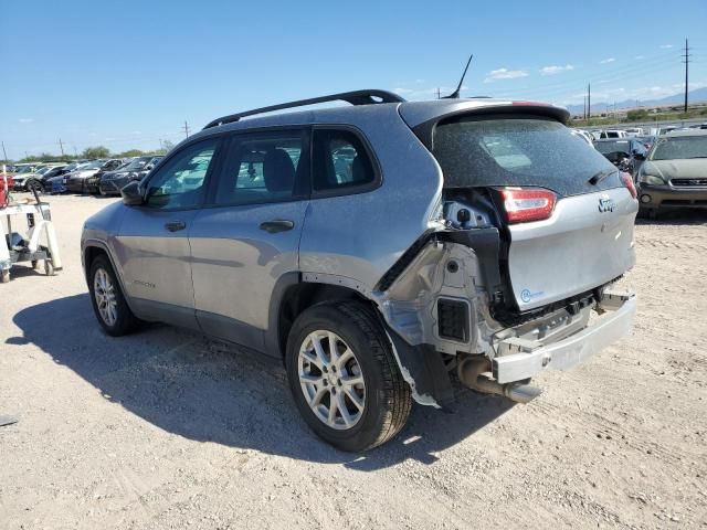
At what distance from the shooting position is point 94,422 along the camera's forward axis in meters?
3.91

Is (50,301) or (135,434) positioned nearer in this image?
(135,434)

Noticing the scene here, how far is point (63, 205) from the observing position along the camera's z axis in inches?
913

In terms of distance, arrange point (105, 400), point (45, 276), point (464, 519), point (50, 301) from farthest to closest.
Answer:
1. point (45, 276)
2. point (50, 301)
3. point (105, 400)
4. point (464, 519)

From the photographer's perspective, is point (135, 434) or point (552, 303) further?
point (135, 434)

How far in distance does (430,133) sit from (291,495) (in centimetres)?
200

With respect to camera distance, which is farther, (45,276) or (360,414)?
(45,276)

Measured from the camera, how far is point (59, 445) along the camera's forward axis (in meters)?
3.64

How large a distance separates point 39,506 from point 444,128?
2890mm

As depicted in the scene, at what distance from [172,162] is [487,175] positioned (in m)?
2.82

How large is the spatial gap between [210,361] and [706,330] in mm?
4144

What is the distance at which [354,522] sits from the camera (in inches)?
108

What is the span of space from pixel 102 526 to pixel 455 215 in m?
2.28

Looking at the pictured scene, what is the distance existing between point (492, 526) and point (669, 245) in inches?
286

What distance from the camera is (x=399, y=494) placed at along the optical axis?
116 inches

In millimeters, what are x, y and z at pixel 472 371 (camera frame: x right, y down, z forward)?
(633, 568, 3119)

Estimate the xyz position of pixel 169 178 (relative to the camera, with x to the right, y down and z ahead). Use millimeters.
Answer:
(-1478, -697, 4703)

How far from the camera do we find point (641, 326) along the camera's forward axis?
5121 millimetres

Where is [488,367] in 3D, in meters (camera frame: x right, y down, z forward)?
(0.69, 0.52, 2.99)

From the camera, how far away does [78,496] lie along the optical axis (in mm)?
3092

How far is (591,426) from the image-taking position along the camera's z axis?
137 inches

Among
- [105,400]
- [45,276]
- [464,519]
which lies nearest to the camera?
[464,519]

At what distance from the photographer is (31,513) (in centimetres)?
296
